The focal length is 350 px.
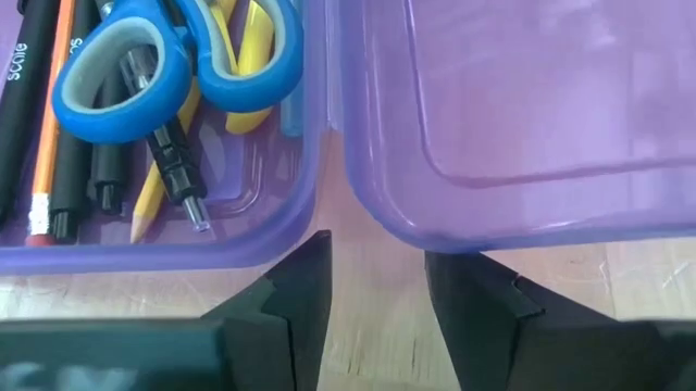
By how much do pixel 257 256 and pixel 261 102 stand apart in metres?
0.052

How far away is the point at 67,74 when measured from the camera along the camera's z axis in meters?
0.109

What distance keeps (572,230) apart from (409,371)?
0.070 meters

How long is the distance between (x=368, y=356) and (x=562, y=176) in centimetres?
9.0

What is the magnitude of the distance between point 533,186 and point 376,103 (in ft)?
0.211

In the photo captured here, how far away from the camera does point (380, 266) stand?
0.112 metres

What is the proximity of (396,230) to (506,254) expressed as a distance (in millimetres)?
36

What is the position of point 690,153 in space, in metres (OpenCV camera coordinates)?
(0.118, -0.014, 0.120)

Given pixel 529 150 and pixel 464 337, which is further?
pixel 529 150

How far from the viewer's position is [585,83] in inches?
5.41

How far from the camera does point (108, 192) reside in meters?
0.122

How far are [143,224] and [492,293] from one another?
112mm

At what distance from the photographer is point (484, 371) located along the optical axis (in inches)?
2.83

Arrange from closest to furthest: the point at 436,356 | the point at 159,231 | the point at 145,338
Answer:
the point at 145,338, the point at 436,356, the point at 159,231

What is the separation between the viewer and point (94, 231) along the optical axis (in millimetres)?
123

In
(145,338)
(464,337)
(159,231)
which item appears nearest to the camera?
(145,338)

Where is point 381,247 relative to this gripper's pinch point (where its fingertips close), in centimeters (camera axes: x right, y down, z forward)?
(0.0, -0.1, 0.6)

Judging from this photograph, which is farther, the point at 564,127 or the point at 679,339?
the point at 564,127

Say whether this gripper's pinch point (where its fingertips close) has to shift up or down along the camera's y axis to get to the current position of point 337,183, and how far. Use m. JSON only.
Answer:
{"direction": "up", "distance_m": 0.022}

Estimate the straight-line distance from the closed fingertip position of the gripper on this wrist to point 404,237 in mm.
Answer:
10

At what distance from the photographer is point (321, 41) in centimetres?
14.0

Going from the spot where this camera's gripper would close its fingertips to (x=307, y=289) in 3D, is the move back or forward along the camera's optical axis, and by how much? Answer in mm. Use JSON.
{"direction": "back", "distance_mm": 38}

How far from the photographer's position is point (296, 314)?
0.206ft

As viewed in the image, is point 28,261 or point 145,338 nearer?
point 145,338

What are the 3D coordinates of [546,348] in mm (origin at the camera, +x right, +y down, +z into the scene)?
(30, 24, 54)

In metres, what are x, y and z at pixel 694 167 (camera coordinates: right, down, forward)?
(0.117, -0.009, 0.118)

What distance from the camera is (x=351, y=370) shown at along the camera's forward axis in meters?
0.101
